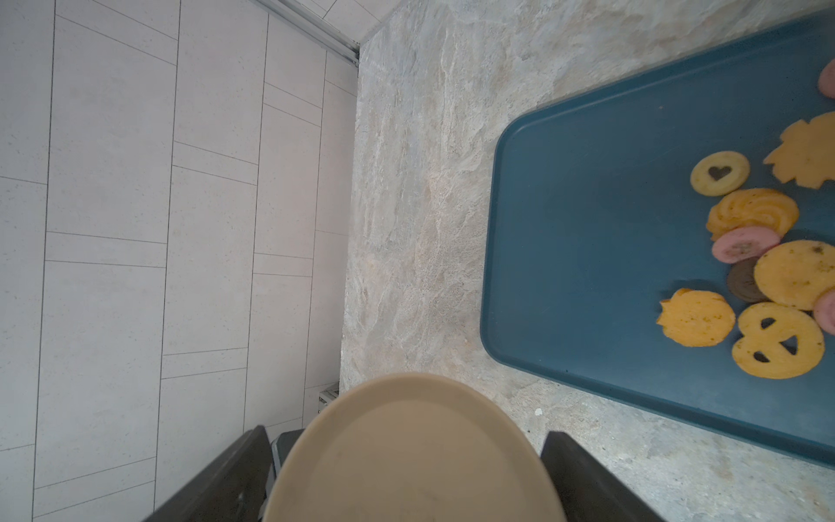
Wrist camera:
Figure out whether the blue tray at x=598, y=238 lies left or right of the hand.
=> right
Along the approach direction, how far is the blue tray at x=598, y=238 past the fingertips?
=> 21.1 cm
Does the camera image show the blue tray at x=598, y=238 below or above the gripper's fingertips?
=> above
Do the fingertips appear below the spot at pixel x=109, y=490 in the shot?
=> no
